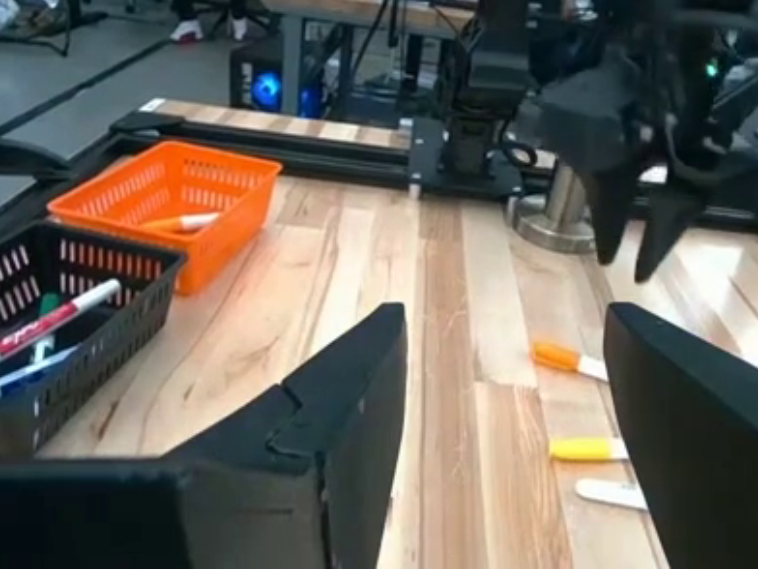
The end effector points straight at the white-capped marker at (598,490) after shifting seven centimetres to the right and twenty centimetres down.
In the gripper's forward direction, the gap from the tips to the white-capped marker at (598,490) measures eighteen centimetres.
